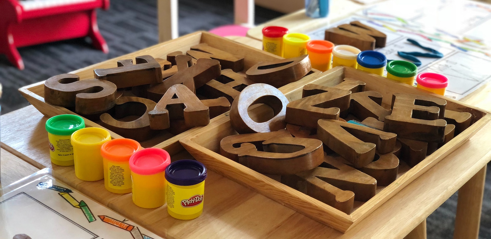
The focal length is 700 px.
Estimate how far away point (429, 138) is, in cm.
120.5
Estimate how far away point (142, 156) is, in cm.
110.5
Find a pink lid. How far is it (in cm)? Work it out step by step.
Location: (149, 161)
Endpoints: (129, 165), (170, 157)
Apparent size = √((170 − 129)² + (165 − 157)²) = 42 px
True size ≈ 6.4 cm
Depth = focal length × true size / apparent size = 700 × 6.4 / 42 = 106.7 cm
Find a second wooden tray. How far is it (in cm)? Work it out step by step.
Location: (158, 51)
Endpoints: (33, 105), (318, 70)
Apparent size = √((318 − 33)² + (105 − 70)²) = 287 px
True size ≈ 63.4 cm
Depth = focal length × true size / apparent size = 700 × 63.4 / 287 = 154.6 cm
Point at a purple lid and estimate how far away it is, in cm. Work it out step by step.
Location: (185, 172)
Endpoints: (165, 173), (205, 172)
Apparent size = √((205 − 165)² + (173 − 172)²) = 40 px
True size ≈ 6.2 cm
Depth = focal length × true size / apparent size = 700 × 6.2 / 40 = 108.5 cm
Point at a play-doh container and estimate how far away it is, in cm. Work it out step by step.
Location: (185, 189)
Endpoints: (184, 219), (186, 159)
Apparent size = √((186 − 184)² + (219 − 159)²) = 60 px
True size ≈ 9.1 cm
Depth = focal length × true size / apparent size = 700 × 9.1 / 60 = 106.2 cm
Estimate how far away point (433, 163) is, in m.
1.184
